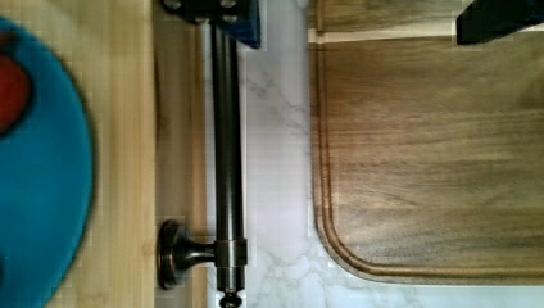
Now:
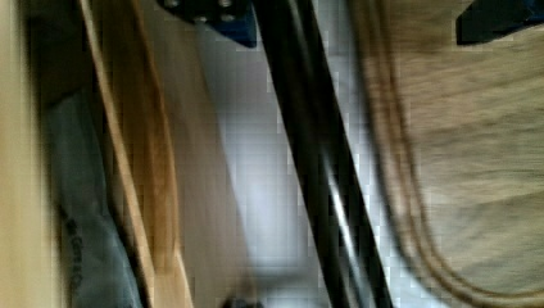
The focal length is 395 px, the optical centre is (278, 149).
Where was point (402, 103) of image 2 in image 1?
[329, 144]
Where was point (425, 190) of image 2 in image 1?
[334, 194]
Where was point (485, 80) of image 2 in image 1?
[377, 140]
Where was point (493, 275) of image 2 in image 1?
[363, 249]
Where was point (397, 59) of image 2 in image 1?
[331, 120]
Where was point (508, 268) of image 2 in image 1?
[372, 247]
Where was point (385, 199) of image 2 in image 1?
[312, 197]
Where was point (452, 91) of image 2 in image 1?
[357, 143]
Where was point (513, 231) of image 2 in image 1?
[378, 226]
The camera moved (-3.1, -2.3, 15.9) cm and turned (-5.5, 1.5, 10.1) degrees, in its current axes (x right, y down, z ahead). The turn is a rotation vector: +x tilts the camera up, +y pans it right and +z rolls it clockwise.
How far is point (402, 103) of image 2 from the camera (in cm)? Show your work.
Same point in image 1: (329, 144)
Lens distortion: small
With the camera's turn undone = (329, 144) rotated by (5.5, -1.5, -10.1) degrees = (314, 98)
Shift in x = 314 − 402 = -88 px
Pixels from centre = 314 − 278 = 36 px
Depth = (focal length × move right − pixels from centre × move ahead) / shift = (395 × (-3.1) − 36 × 15.9) / (-88) = (-1224.5 − 572.4) / (-88) = -1796.9 / (-88) = 20.4 cm
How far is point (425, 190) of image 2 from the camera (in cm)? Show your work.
Same point in image 1: (334, 194)
Lens distortion: small
With the camera's turn undone = (334, 194) rotated by (5.5, -1.5, -10.1) degrees = (327, 146)
Shift in x = 327 − 425 = -98 px
Pixels from centre = 327 − 278 = 49 px
Depth = (focal length × move right − pixels from centre × move ahead) / shift = (395 × (-3.1) − 49 × 15.9) / (-98) = (-1224.5 − 779.1) / (-98) = -2003.6 / (-98) = 20.4 cm
